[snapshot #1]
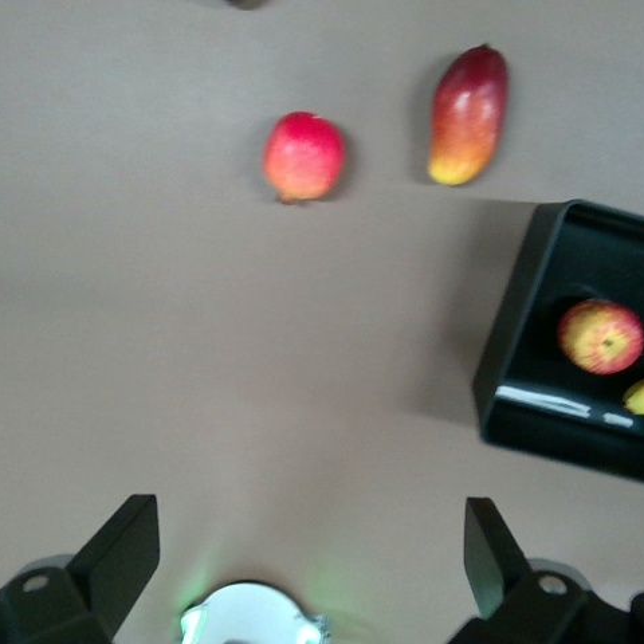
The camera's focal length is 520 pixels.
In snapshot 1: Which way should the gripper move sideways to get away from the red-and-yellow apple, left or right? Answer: Left.
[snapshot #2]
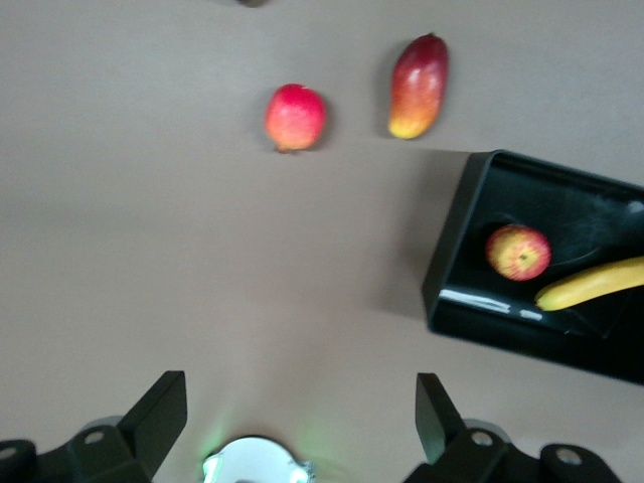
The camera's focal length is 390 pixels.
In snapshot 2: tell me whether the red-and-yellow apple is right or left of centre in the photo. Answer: Right.
